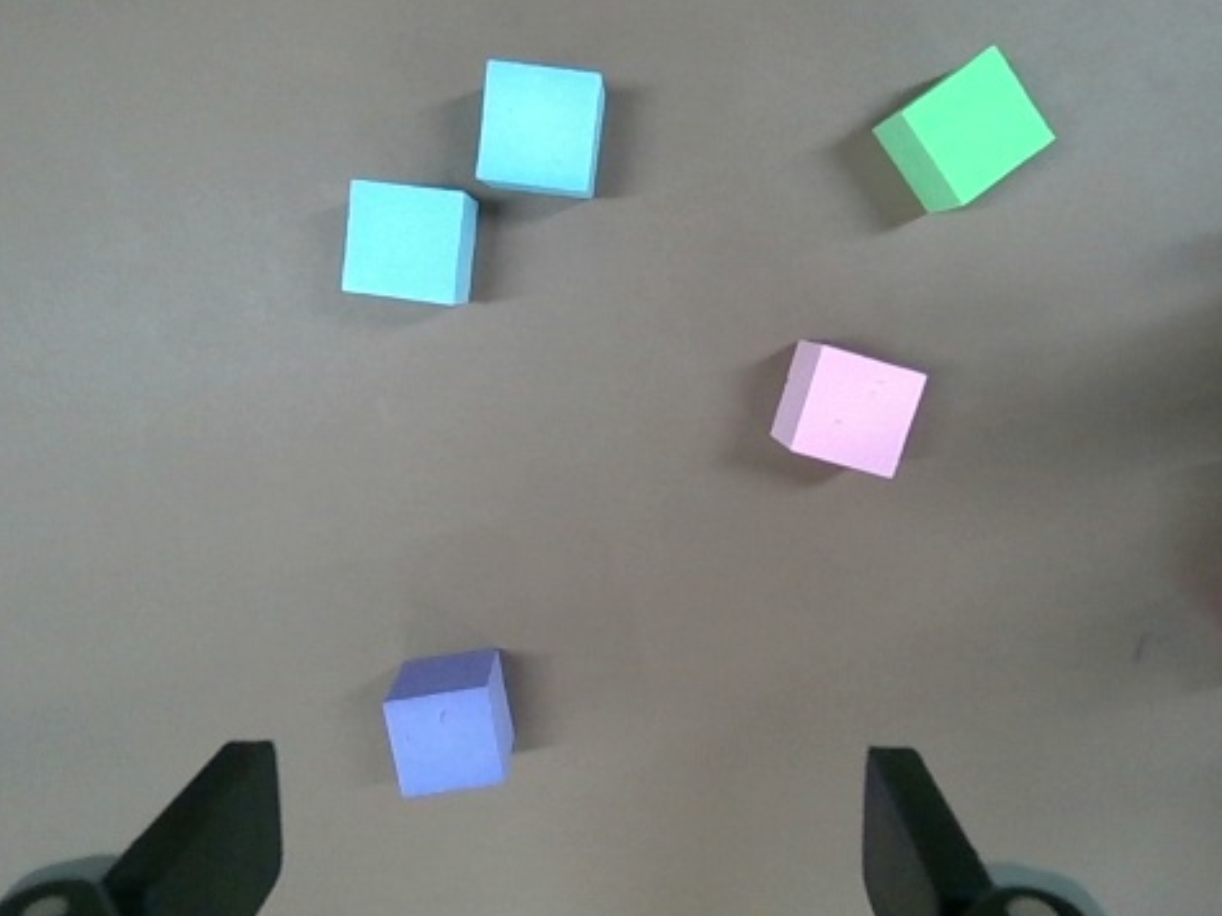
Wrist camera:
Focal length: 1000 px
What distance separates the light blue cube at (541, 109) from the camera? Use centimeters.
I'd say 51.8 centimeters.

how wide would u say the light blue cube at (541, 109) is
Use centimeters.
6.2 centimeters, roughly.

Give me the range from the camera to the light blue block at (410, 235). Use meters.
The depth is 0.525 meters.

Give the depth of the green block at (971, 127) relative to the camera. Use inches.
Estimated at 20.5 inches.

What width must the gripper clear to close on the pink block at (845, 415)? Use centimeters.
7.1 centimeters

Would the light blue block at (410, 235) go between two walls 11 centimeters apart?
yes

